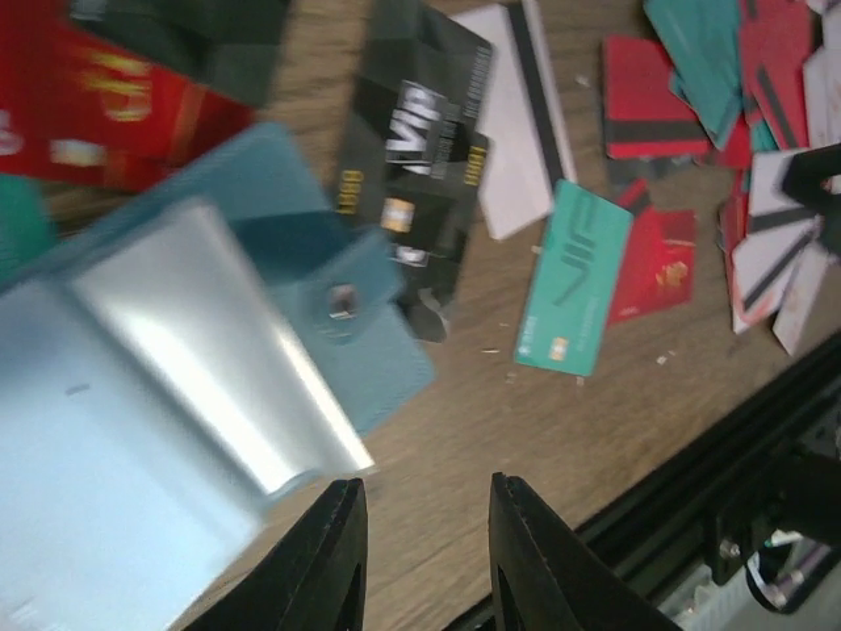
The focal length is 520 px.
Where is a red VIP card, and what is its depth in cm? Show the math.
Pixel: (649, 124)
Opposite edges: (652, 41), (658, 156)
Span in the image = sqrt((658 - 652)^2 + (156 - 41)^2) = 115 px
True span: about 5.4 cm
Distance = focal length * true span / span in the image = 520 * 5.4 / 115 = 24.4 cm
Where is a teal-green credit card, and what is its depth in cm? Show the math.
Pixel: (588, 229)
Opposite edges: (552, 368), (596, 196)
Span in the image = sqrt((596 - 552)^2 + (368 - 196)^2) = 178 px
True span: about 8.5 cm
Distance = focal length * true span / span in the image = 520 * 8.5 / 178 = 24.8 cm
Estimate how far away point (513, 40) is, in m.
0.206
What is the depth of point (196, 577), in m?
0.151
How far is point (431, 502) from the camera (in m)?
0.222
